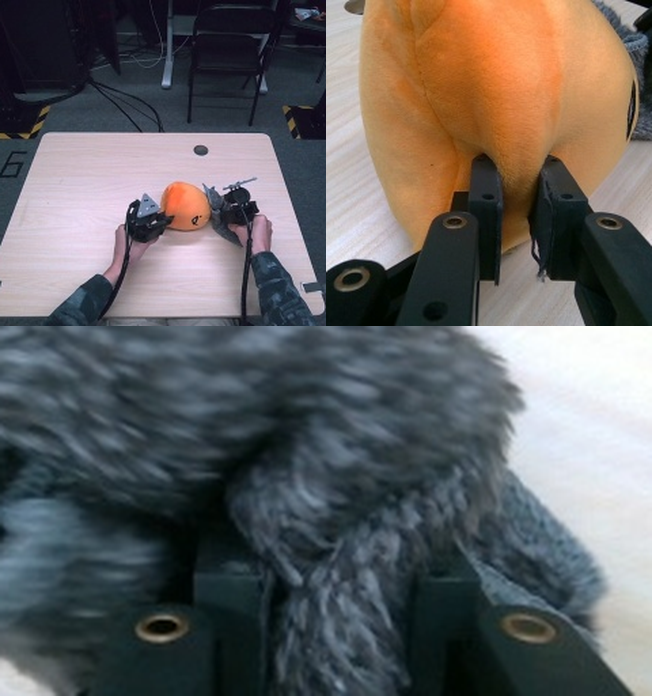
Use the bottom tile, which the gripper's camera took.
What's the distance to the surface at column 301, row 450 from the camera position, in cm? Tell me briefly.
Estimated at 7.3 cm.
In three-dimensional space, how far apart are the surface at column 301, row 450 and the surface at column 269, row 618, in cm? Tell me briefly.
~2.2 cm
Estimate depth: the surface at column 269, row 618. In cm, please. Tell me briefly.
It's about 8.0 cm away.
